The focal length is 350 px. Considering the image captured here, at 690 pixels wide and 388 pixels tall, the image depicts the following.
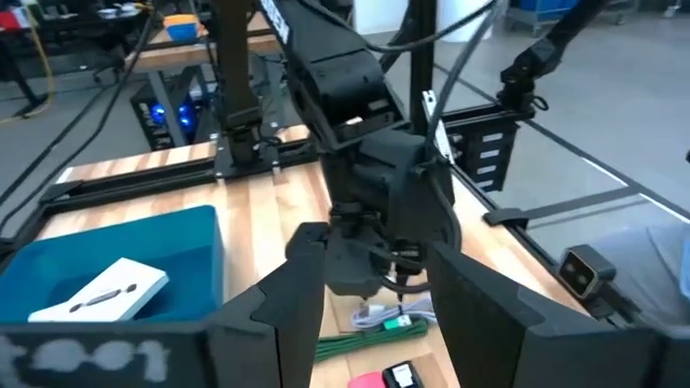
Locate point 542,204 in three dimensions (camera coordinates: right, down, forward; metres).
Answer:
(1.075, 0.038, 1.910)

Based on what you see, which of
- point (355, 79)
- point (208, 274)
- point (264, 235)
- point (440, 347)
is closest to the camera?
point (355, 79)

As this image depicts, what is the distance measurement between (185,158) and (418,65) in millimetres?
525

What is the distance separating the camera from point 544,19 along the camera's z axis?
14.917 ft

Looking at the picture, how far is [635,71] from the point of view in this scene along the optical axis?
347.3cm

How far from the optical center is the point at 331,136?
280 mm

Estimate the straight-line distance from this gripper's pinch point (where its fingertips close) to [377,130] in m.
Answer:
0.195

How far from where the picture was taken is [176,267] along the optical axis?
500 millimetres

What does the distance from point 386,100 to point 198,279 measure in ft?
1.163

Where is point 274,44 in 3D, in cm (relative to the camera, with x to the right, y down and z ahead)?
(-38.5, -80.6, 183.6)

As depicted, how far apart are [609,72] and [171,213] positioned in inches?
172.38

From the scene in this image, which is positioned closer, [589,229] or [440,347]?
[440,347]

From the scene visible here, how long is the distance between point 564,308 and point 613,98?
12.407 ft

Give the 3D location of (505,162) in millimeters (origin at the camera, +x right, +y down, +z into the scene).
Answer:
(383, -85, 846)

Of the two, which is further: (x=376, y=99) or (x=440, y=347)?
(x=440, y=347)

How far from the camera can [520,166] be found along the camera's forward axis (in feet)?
7.330

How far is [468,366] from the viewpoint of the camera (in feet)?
0.255

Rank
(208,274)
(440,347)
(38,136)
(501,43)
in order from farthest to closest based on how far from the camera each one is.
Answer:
1. (501,43)
2. (38,136)
3. (208,274)
4. (440,347)

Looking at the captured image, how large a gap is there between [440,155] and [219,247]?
34.9cm

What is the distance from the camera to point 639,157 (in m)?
2.192

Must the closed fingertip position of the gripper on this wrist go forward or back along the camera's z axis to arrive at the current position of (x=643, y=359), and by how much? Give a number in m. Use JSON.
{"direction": "back", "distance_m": 0.073}

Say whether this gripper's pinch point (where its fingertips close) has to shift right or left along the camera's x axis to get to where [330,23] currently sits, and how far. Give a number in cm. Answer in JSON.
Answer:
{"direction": "left", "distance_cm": 2.5}

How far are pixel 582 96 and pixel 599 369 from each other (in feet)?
12.371

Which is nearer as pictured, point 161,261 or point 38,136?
point 161,261

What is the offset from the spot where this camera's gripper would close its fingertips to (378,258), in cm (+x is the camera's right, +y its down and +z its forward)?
(1.8, 3.5, 20.1)

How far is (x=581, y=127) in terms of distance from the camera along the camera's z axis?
2.589 m

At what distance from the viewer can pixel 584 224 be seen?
68.80 inches
